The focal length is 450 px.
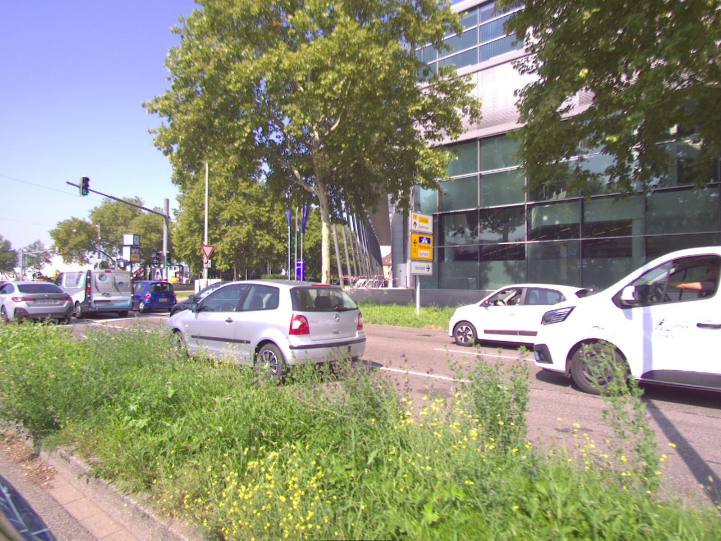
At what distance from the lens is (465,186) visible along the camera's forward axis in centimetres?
3112

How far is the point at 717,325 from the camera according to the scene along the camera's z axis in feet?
16.9

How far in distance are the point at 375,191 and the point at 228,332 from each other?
1776 cm

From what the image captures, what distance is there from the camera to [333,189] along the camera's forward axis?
77.7ft

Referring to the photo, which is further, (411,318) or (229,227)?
(229,227)

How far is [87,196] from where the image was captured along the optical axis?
20363 millimetres

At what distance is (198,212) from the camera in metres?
47.3

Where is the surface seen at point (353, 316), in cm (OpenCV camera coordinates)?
(-11, 65, 658)

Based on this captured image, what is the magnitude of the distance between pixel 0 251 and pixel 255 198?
184 feet

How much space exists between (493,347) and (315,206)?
533 inches

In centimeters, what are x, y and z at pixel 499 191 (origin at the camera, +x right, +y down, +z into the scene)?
(922, -507, 2964)

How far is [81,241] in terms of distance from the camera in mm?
77289

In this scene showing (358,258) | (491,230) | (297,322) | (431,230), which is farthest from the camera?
(358,258)

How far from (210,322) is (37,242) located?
86.4m

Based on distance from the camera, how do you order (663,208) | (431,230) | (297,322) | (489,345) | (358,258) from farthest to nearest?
(358,258) > (663,208) > (431,230) > (489,345) > (297,322)

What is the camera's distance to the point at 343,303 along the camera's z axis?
21.8 feet

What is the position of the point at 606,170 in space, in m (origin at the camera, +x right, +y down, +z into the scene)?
(8.59, -3.38, 15.69)

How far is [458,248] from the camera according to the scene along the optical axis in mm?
25764

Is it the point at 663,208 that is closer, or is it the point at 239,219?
the point at 663,208

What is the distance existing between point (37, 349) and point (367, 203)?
17968mm

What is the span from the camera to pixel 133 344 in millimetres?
10397

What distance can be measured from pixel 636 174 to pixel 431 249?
291 inches

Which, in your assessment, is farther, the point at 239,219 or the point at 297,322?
the point at 239,219
